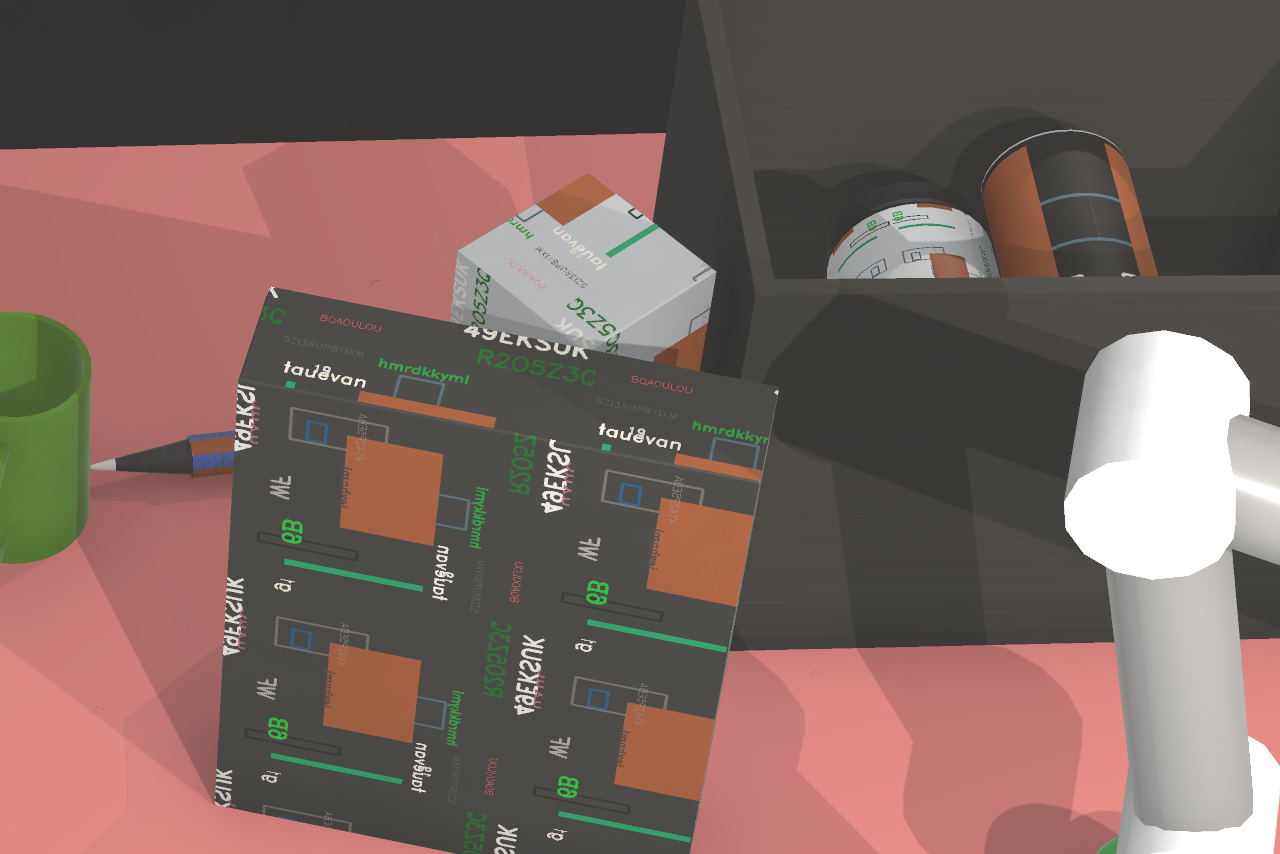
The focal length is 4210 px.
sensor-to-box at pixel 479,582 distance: 162cm
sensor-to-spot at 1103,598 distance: 184cm
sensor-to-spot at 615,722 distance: 166cm
